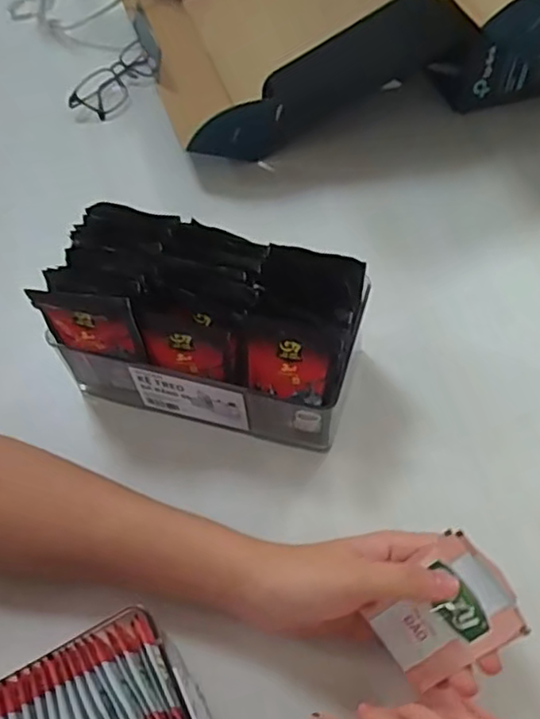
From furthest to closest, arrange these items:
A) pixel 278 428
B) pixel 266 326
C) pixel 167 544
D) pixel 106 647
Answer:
pixel 278 428 → pixel 266 326 → pixel 167 544 → pixel 106 647

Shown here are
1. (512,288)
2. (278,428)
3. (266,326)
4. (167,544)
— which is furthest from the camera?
(512,288)

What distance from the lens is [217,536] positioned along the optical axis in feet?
1.209

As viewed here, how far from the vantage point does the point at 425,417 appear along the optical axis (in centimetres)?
47.0

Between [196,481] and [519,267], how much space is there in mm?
343

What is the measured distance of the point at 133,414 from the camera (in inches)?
19.42

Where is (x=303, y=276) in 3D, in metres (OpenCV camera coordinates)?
(0.023, -0.054, 0.426)

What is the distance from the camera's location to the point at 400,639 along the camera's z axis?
34.3cm

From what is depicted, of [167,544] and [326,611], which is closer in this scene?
[326,611]

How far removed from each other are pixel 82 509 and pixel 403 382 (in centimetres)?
25.4

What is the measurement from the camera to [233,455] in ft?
1.519

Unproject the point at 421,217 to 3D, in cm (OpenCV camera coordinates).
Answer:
(14.5, -13.4, 60.8)

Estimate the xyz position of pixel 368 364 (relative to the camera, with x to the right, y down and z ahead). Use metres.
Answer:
(0.079, 0.005, 0.499)

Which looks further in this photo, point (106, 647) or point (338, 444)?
point (338, 444)

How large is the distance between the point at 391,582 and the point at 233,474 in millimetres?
164

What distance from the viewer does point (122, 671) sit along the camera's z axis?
0.315 m

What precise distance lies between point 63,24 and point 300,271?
552 mm

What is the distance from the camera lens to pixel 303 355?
41.7 centimetres

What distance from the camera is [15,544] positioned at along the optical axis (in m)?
0.398

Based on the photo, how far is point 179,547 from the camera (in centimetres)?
36.7

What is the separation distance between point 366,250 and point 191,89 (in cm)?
39.8

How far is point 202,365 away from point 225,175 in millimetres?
274

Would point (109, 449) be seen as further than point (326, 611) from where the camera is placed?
Yes
